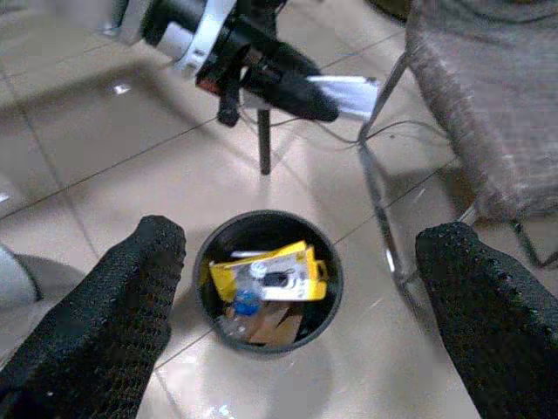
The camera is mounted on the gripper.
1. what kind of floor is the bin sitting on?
Shiny, light-colored tile
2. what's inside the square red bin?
The bin is actually round and black, and it holds some yellow and white packaging plus other trash.
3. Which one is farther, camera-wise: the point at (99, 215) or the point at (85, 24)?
the point at (99, 215)
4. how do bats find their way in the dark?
Many bats use echolocation, making high-pitched calls and listening for the echoes.
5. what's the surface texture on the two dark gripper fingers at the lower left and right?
They have a fine, bumpy grid-like texture.
